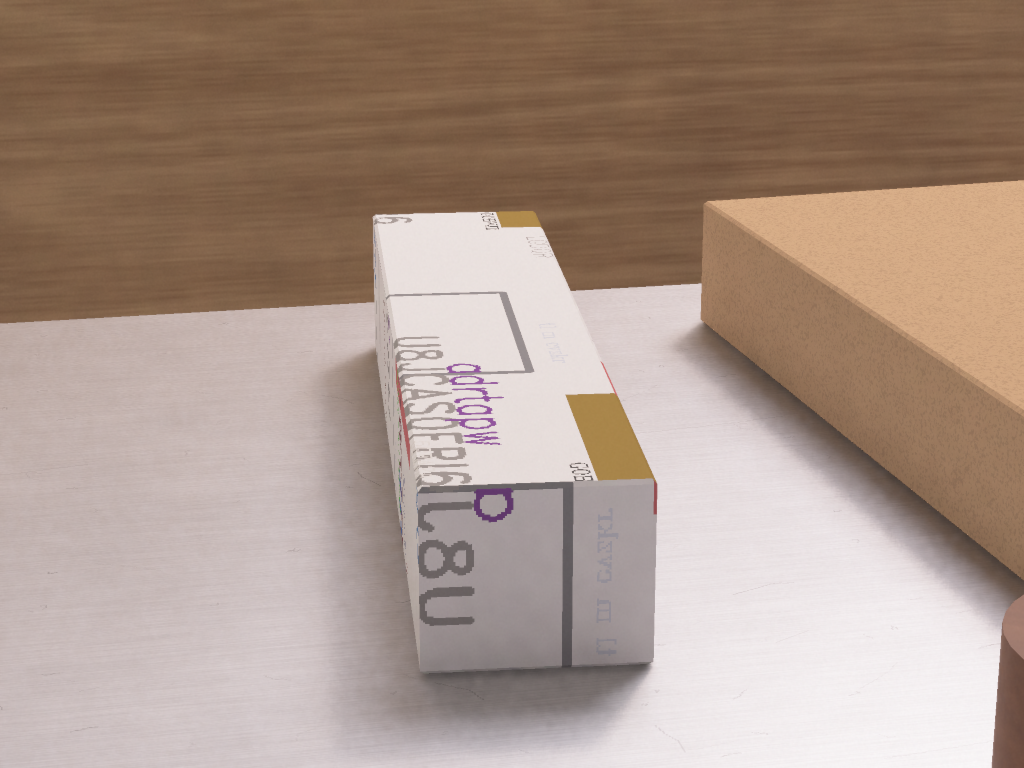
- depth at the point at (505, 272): 0.525 meters
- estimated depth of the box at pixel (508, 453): 0.407 meters
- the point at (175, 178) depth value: 0.861 meters
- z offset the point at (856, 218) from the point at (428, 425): 0.160 meters
